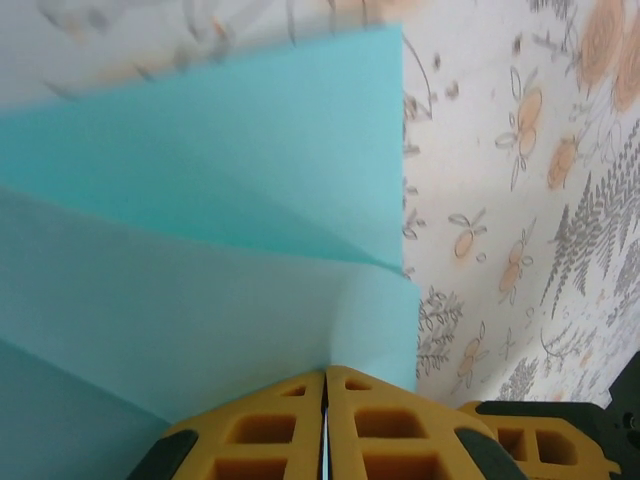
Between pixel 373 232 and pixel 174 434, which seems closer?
pixel 174 434

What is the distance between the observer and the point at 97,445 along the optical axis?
61 millimetres

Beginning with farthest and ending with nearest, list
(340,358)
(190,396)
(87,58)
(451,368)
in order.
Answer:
(451,368)
(340,358)
(190,396)
(87,58)

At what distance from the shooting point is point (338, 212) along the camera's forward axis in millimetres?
77

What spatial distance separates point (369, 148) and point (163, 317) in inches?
1.89

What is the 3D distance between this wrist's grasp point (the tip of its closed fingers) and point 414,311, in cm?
3.4

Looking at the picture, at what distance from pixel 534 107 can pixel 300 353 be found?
95mm

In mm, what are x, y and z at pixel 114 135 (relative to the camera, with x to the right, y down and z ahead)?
(-25, -13, 49)

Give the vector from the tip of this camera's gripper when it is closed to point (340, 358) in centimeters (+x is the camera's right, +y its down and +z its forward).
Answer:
(0.4, -0.7, 0.0)

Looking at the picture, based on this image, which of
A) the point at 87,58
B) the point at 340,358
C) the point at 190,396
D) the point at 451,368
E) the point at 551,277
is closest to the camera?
the point at 87,58

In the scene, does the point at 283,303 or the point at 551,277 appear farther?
the point at 551,277

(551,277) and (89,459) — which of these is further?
(551,277)

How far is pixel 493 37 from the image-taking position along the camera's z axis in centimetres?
9.0

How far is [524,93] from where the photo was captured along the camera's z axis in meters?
0.11

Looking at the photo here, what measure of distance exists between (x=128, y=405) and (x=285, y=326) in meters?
0.03

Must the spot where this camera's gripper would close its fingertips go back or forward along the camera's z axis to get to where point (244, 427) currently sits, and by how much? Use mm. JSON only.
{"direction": "back", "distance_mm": 23}

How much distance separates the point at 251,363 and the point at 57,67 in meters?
0.06

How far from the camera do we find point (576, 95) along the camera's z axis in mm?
127

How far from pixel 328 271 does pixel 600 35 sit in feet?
0.39

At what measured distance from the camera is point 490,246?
0.411 feet

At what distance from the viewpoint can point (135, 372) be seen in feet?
0.20

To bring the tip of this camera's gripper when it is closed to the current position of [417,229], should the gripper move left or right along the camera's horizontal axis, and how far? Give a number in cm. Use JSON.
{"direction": "right", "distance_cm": 2.3}

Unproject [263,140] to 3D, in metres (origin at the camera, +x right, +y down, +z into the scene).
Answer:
(-0.008, -0.016, 0.062)

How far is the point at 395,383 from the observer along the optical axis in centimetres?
11.6

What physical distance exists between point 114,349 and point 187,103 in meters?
0.04

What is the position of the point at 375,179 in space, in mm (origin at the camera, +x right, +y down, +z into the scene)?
(12, -12, 81)

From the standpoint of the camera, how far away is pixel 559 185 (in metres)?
0.14
